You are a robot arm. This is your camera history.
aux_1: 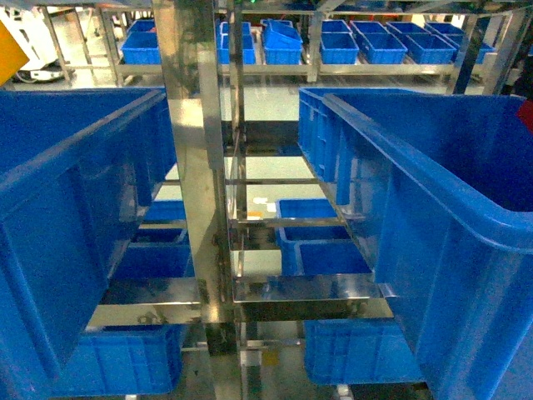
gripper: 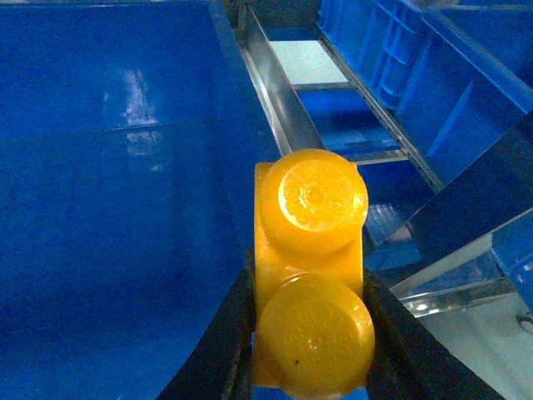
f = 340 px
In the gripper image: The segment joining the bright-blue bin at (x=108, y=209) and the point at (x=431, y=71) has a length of 0.46 m.
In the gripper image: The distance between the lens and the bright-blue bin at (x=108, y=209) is 0.39 m.
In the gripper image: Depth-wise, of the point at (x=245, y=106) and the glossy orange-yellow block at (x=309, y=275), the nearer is the glossy orange-yellow block at (x=309, y=275).
